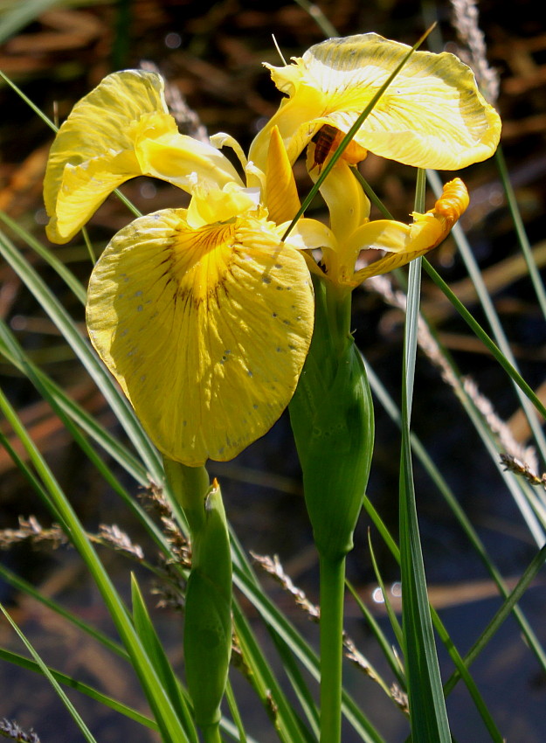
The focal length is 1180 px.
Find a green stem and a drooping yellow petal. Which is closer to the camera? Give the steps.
Green stem: pixel (331, 648), depth: about 26.4 cm
Drooping yellow petal: pixel (203, 329), depth: about 23.5 cm
Depths: 23.5 < 26.4
Answer: drooping yellow petal
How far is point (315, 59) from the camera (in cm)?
28.1
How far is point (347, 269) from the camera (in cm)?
25.8
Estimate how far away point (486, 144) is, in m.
0.257
